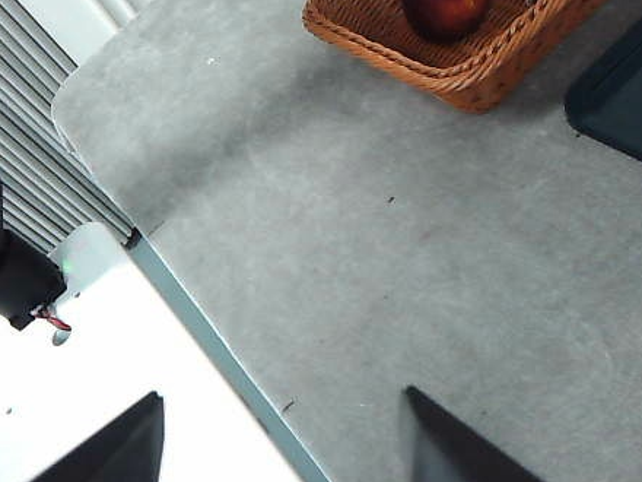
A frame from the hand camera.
camera range to the surface at (3, 441) = 19.1 in
depth reading for the surface at (35, 357) = 20.5 in
the surface at (518, 235) → the surface at (539, 70) length = 5.3 in
depth of the surface at (563, 187) = 16.0 in
